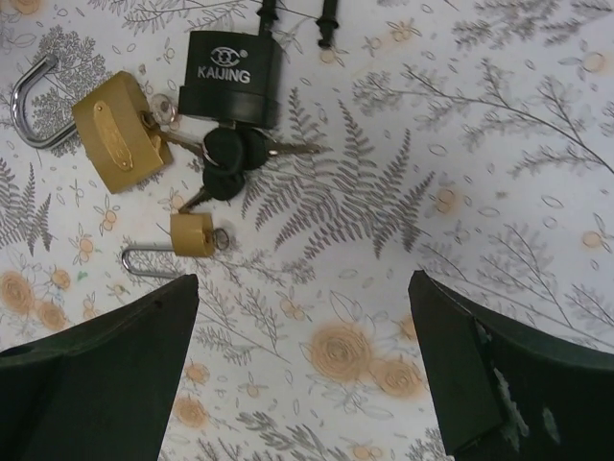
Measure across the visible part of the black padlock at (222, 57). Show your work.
Physical size ~ 5.3 cm
Edge pixels: (188, 52), (280, 66)
Apparent size = sqrt((280 - 188)**2 + (66 - 52)**2) = 93 px
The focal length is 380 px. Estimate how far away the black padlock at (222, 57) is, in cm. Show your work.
Distance from the camera = focal length * physical size / apparent size = 380 * 5.3 / 93 = 21.7 cm
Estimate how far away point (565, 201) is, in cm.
19.9
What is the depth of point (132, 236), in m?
0.281
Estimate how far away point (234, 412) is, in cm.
29.0
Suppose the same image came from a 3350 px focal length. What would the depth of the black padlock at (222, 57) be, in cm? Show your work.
Distance from the camera = focal length * physical size / apparent size = 3350 * 5.3 / 93 = 190.9 cm
